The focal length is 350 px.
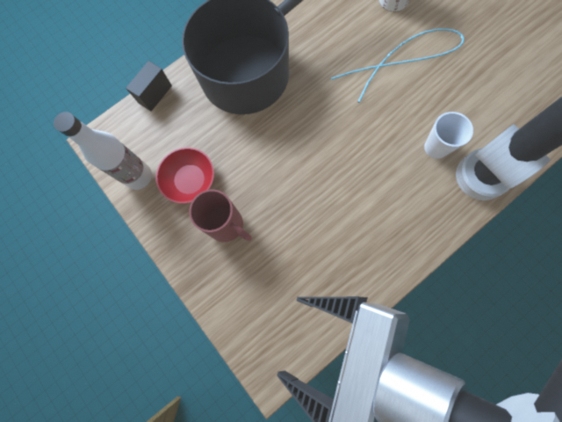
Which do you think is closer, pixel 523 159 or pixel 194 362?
pixel 523 159

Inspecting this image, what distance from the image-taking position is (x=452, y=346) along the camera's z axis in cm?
134.6

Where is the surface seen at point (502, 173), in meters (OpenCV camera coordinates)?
(0.359, -0.060, 0.570)

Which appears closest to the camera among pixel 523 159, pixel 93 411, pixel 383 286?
pixel 523 159

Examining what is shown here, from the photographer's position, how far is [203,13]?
68.8cm

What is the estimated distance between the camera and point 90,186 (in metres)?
1.583

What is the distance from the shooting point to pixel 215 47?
2.555ft

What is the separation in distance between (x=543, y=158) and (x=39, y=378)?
5.829ft

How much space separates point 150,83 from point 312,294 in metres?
0.520

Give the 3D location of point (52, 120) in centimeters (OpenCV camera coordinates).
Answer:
(-108.7, -42.8, 167.3)

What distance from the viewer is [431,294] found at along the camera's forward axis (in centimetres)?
139.4

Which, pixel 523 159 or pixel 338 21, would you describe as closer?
pixel 523 159

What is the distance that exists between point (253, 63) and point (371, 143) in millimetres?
310

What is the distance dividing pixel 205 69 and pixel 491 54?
2.003ft

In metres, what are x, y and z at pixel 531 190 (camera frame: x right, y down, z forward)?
(1.047, -0.086, 1.470)

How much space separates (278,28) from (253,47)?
0.087m

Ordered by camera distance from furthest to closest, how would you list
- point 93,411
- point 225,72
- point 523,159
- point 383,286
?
point 93,411, point 225,72, point 383,286, point 523,159

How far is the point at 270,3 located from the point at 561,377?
699 mm

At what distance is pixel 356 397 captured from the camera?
1.232 ft

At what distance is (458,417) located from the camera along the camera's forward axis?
0.311m

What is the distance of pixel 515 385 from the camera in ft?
4.276

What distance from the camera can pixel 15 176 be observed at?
63.59 inches
